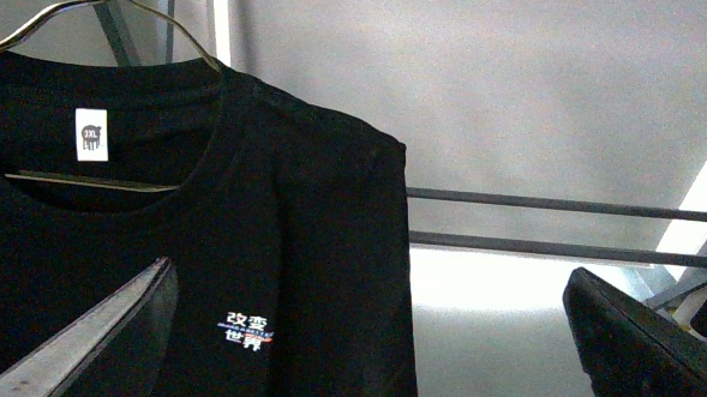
> How far would my fingertips travel in a straight line to get to the T-shirt at x=300, y=256 in meters? Number only.
0.238
